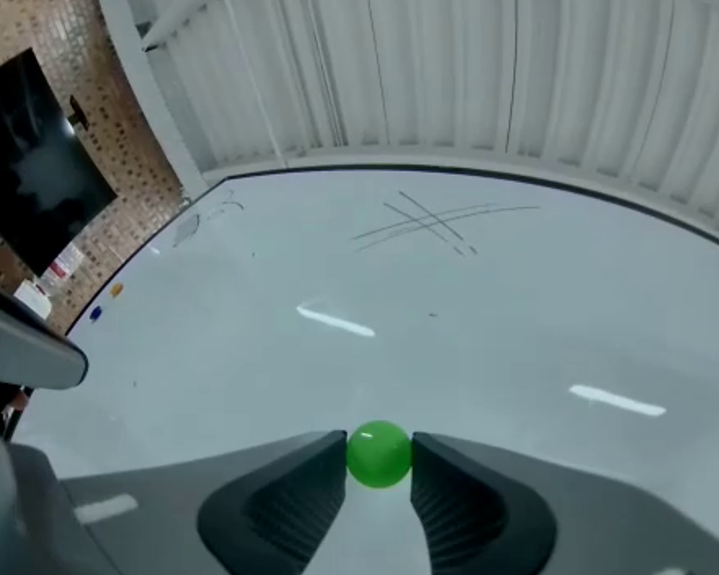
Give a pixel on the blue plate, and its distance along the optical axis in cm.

I don't see the blue plate anywhere in the frame.

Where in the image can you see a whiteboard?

(542, 318)

